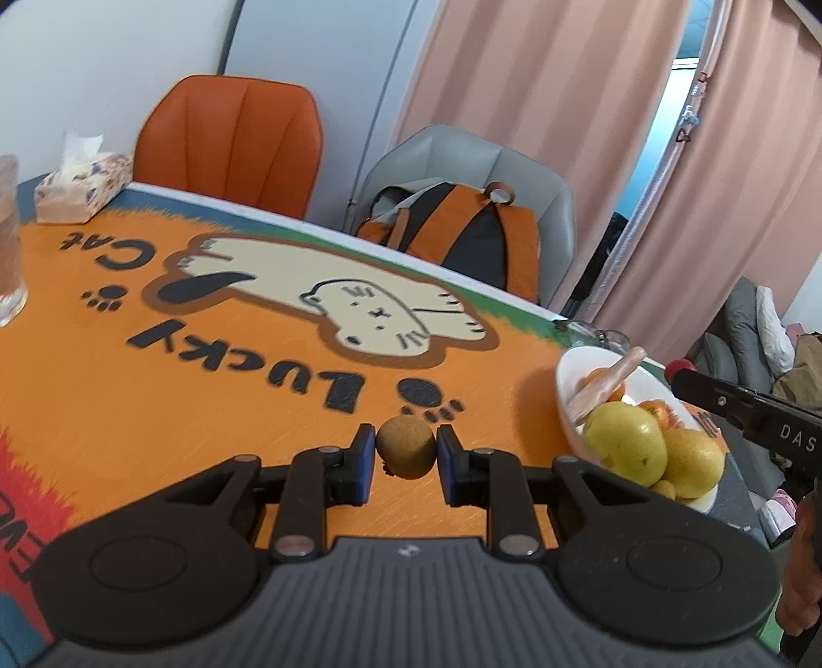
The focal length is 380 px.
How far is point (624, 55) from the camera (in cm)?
97.6
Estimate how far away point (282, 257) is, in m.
0.381
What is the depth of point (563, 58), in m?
1.042
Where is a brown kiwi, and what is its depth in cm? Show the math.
Location: (406, 446)
Opposite edges: (406, 415), (406, 479)
Size in pixels = 479 - 415 = 64 px
True size ≈ 2.5 cm
Distance = focal length · true size / size in pixels = 380 · 2.5 / 64 = 14.8 cm
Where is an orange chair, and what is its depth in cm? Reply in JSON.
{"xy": [231, 139], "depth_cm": 78.9}
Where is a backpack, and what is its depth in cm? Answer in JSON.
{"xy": [463, 237], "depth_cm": 68.5}
